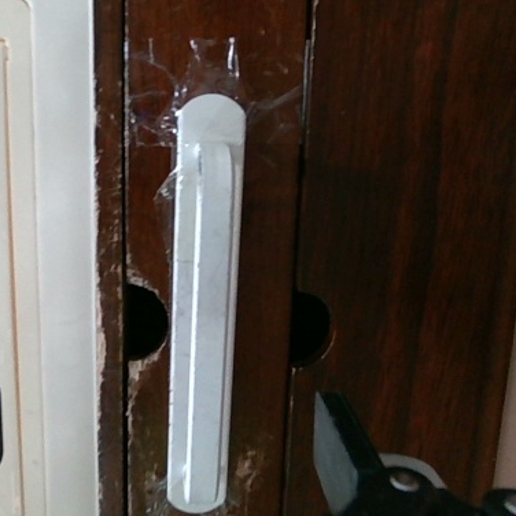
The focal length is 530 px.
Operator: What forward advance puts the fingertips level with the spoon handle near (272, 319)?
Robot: no spoon handle visible
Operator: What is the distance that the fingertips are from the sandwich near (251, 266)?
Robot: not in view
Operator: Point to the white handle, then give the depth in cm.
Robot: (203, 303), 22.0 centimetres
